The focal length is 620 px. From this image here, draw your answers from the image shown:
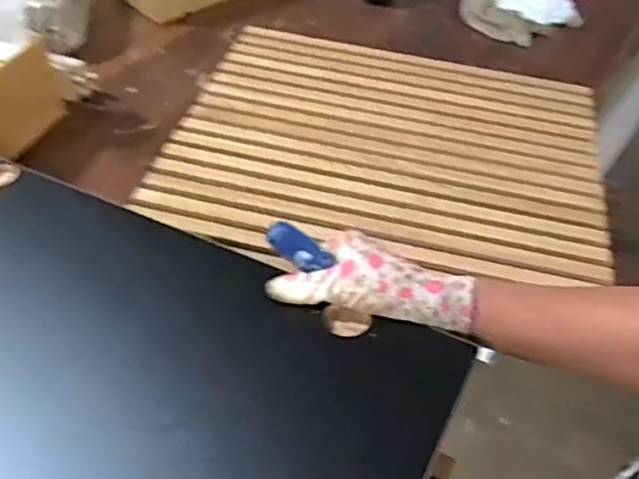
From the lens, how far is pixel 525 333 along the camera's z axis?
1.446 feet

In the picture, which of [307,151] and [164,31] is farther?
[164,31]

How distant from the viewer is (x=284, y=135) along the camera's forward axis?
838 mm

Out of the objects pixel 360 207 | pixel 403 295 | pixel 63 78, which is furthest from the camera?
pixel 63 78

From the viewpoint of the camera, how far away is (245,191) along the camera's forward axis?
0.77 meters

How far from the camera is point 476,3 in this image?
1.07 meters

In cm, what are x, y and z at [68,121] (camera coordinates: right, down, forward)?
(-34.6, -16.3, 86.4)

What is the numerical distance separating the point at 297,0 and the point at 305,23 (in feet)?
0.13

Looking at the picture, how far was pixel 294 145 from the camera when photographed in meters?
0.82

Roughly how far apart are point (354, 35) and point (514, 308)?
80.3 centimetres

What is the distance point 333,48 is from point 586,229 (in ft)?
3.31

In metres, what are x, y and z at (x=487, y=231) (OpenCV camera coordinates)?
(0.448, -0.022, 1.659)

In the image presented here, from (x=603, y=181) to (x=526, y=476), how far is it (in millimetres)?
856

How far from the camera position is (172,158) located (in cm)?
80.5

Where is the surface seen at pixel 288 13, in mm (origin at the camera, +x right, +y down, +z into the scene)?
(-55, -398, 1091)

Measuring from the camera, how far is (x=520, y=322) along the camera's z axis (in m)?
0.44

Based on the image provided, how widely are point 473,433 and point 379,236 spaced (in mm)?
803

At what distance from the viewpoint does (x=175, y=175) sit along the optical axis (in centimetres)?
78.3

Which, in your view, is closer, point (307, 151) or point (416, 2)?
point (307, 151)

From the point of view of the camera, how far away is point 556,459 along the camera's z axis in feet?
4.40

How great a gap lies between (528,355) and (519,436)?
3.307 ft

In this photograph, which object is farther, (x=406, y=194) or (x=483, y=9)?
(x=483, y=9)

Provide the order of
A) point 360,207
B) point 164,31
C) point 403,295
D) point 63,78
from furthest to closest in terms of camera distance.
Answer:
1. point 164,31
2. point 63,78
3. point 360,207
4. point 403,295
